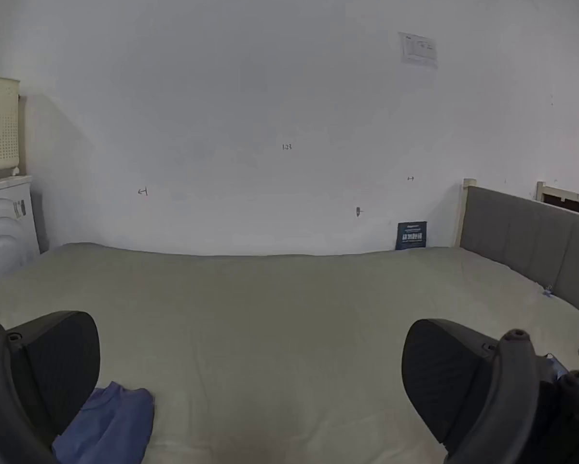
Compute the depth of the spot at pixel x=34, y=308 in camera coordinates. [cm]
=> about 55.1 centimetres
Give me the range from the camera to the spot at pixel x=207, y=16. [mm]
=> about 891 millimetres
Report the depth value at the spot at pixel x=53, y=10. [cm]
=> about 70.7 centimetres
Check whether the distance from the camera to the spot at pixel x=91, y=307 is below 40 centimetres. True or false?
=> false
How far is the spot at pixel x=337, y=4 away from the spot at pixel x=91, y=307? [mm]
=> about 1538 millimetres
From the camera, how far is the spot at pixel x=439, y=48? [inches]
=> about 42.3 inches
